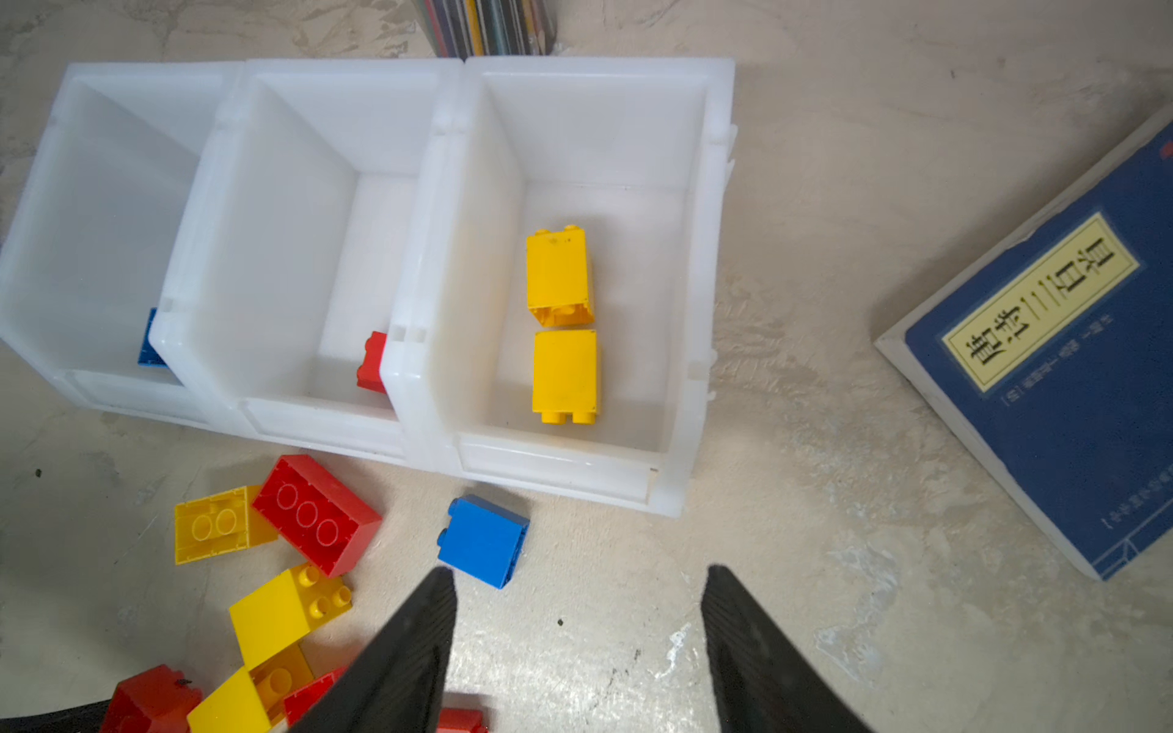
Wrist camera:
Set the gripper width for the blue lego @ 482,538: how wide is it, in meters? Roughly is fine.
0.04
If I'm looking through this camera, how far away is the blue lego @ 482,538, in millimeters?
218
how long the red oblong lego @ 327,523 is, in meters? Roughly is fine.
0.07
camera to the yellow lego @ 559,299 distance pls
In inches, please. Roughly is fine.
8
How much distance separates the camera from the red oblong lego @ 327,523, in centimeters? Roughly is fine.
23
